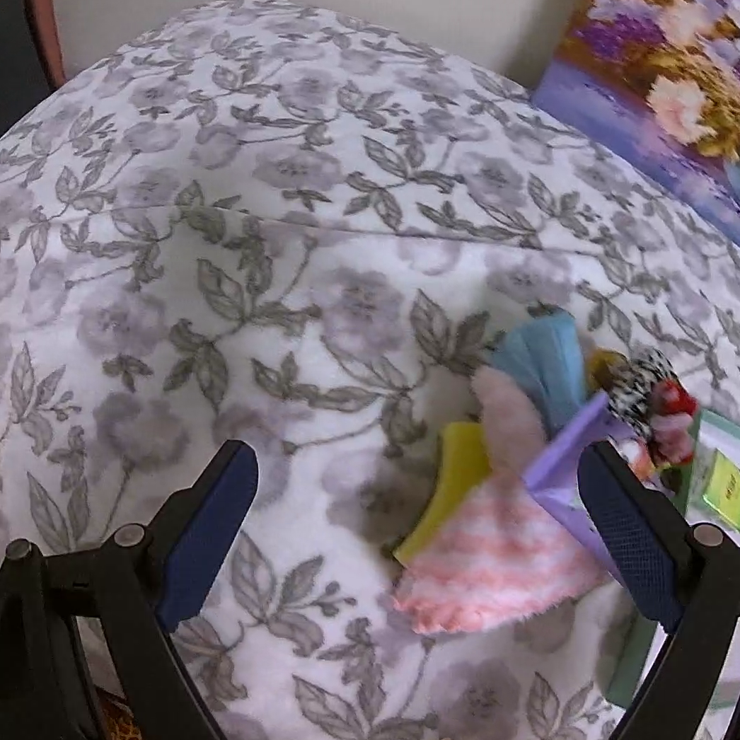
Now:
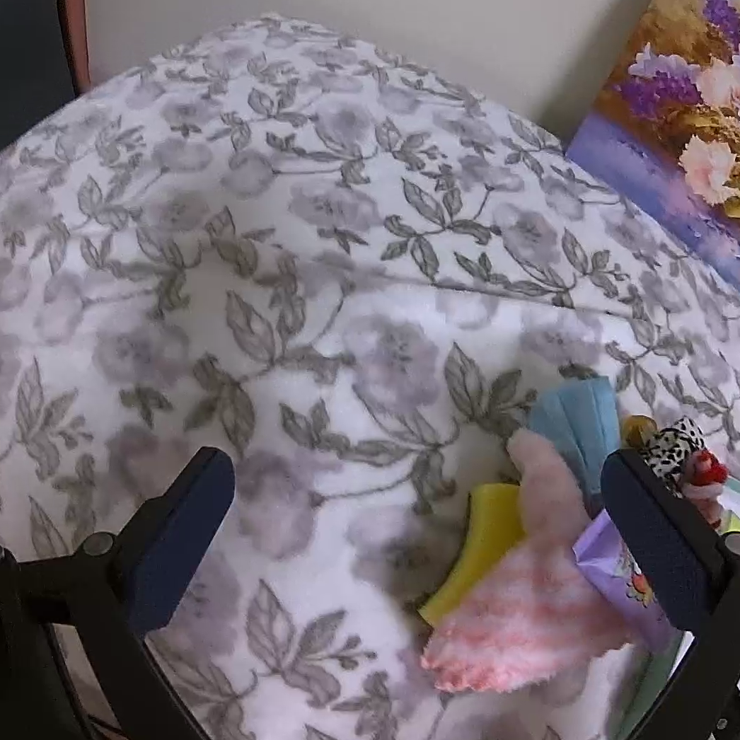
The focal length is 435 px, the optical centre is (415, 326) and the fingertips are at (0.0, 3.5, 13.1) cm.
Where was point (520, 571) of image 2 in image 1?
[483, 506]
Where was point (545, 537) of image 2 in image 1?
[507, 472]
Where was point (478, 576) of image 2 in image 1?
[446, 515]
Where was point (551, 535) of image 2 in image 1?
[512, 469]
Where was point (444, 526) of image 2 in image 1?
[416, 469]
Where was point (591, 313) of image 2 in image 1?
[560, 254]
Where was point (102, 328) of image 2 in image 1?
[85, 306]
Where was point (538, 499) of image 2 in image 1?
[498, 433]
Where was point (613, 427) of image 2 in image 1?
[575, 361]
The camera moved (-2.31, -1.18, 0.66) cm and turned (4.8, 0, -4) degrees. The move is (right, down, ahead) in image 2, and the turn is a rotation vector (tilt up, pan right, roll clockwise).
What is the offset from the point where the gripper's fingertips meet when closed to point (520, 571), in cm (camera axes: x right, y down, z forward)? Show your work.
In image 1: (483, 506)
Lens distortion: too large to triangulate
Depth ≈ 17.2 cm
Right of the camera ≈ 4.8 cm
Down from the camera ≈ 11.2 cm
Offset = (right, down, depth) − fingertips = (4.8, 11.2, 17.2) − (0.0, 3.5, 13.1) = (4.8, 7.7, 4.1) cm
Between the fingers? no
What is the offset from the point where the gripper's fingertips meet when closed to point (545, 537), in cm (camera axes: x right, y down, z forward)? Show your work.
In image 1: (507, 472)
Lens distortion: too large to triangulate
Depth ≈ 17.5 cm
Right of the camera ≈ 5.9 cm
Down from the camera ≈ 9.6 cm
Offset = (right, down, depth) − fingertips = (5.9, 9.6, 17.5) − (0.0, 3.5, 13.1) = (5.9, 6.1, 4.4) cm
Between the fingers? no
